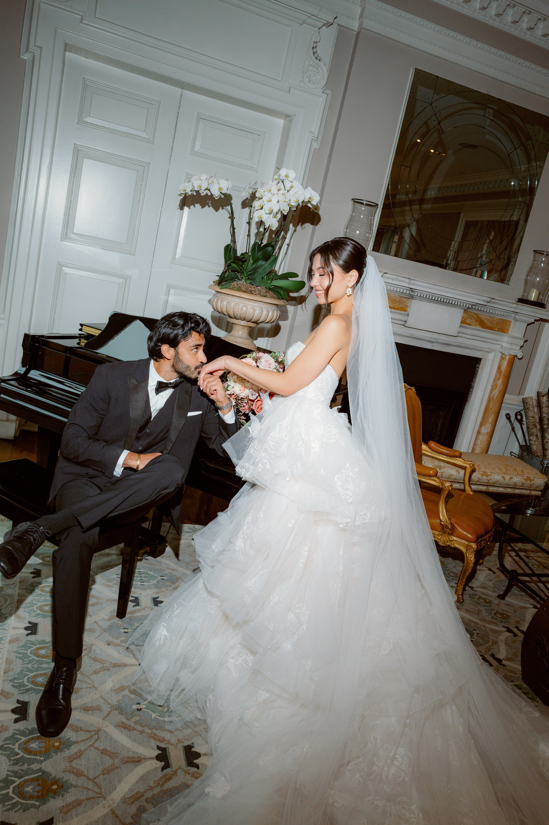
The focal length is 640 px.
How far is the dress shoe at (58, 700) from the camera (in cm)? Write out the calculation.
Opposite edges: (71, 659), (44, 736)
Actual size across the view ≈ 26.8 cm
Size in the image = √((71 − 44)² + (736 − 659)²) = 82 px
Depth = focal length × actual size ÷ size in the image = 640 × 26.8 ÷ 82 = 209.2 cm
